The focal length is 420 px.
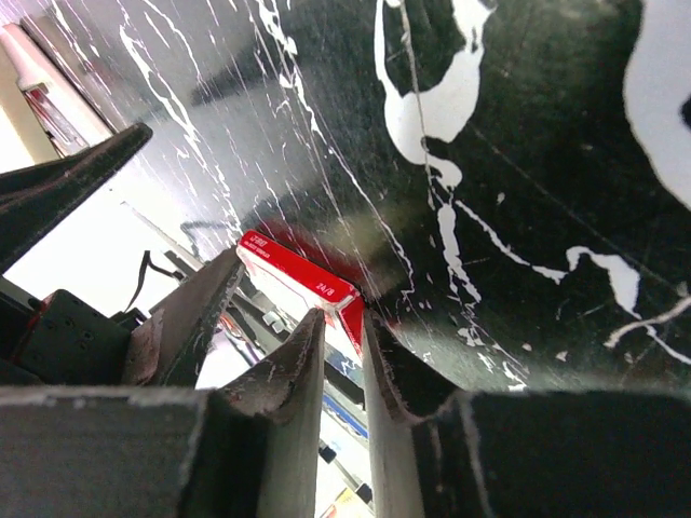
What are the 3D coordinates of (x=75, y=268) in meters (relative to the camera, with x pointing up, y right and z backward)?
(-0.008, -0.453, -0.691)

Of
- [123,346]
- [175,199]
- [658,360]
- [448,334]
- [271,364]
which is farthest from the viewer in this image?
[175,199]

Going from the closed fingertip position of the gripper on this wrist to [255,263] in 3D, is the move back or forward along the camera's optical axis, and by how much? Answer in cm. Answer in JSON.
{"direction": "forward", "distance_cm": 3.3}

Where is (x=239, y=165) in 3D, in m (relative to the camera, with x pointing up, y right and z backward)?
(0.035, -0.039, -0.150)

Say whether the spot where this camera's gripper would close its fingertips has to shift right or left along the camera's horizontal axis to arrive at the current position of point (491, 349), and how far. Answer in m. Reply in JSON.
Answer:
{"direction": "right", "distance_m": 0.037}

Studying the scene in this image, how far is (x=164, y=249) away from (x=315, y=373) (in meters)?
0.54

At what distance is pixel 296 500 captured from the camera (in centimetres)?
7.1

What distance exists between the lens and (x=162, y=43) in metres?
0.13

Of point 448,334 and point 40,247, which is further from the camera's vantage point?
point 40,247

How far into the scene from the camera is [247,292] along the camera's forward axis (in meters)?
0.34

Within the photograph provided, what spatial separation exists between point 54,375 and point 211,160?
102mm

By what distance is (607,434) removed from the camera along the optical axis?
32mm

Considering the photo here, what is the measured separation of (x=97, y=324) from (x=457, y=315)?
0.17 m

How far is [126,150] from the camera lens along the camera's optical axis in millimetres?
156

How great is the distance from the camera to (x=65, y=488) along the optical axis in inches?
1.17

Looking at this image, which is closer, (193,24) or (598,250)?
(598,250)

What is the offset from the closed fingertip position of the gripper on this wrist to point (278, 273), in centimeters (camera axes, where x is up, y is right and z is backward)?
(1.5, -2.7, -1.8)

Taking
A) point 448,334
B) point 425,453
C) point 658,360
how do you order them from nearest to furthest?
point 425,453 < point 658,360 < point 448,334

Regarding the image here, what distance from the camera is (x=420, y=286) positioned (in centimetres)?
11.0

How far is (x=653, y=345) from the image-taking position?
0.214 feet

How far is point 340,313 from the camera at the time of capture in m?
0.15

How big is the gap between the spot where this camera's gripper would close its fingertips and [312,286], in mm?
16

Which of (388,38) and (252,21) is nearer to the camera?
(388,38)

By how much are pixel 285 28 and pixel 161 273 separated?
516 mm

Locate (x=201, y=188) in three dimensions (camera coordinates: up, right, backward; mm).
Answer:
(38, -75, -213)

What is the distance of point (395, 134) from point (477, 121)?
1.9cm

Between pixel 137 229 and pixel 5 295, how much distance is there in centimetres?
58.2
